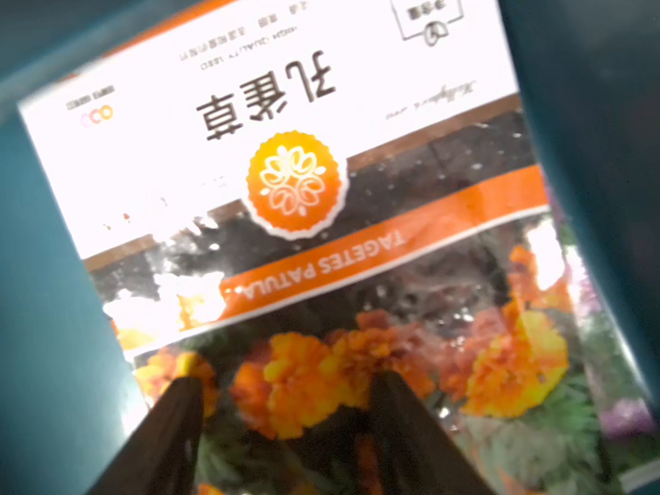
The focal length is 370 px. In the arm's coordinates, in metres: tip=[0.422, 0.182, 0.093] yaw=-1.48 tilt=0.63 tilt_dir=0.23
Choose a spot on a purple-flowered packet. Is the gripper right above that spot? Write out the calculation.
Purple-flowered packet: at (624, 418)
Going straight down, the gripper lands at: (282, 405)
Gap right in the picture ≈ 0.088 m
Gap up in the picture ≈ -0.002 m
Picture right, in the arm's axes = (cos(yaw), sin(yaw)) = (cos(-1.48), sin(-1.48)) = (0.091, -0.996)
Picture up, in the arm's axes = (-sin(yaw), cos(yaw)) = (0.996, 0.091)
Move = gap right × picture right + gap up × picture up = 0.088 × (0.091, -0.996) + (-0.002) × (0.996, 0.091) = (0.006, -0.088) m
Target = tip + move = (0.422, 0.182) + (0.006, -0.088) = (0.428, 0.094) m
Length of the move = √(0.006² + (-0.088)²) = 0.088 m
Lined up (within 0.02 m)? 0.088 ≥ 0.02, so no
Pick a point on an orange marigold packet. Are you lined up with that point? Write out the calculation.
Orange marigold packet: at (293, 157)
Going straight down, the gripper lands at: (282, 405)
Gap right in the picture ≈ 0.003 m
Gap up in the picture ≈ 0.058 m
Picture right, in the arm's axes = (cos(yaw), sin(yaw)) = (cos(-1.48), sin(-1.48)) = (0.091, -0.996)
Picture up, in the arm's axes = (-sin(yaw), cos(yaw)) = (0.996, 0.091)
Move = gap right × picture right + gap up × picture up = 0.003 × (0.091, -0.996) + 0.058 × (0.996, 0.091) = (0.058, 0.002) m
Target = tip + move = (0.422, 0.182) + (0.058, 0.002) = (0.480, 0.184) m
Length of the move = √(0.058² + 0.002²) = 0.058 m
Lined up (within 0.02 m)? 0.058 ≥ 0.02, so no
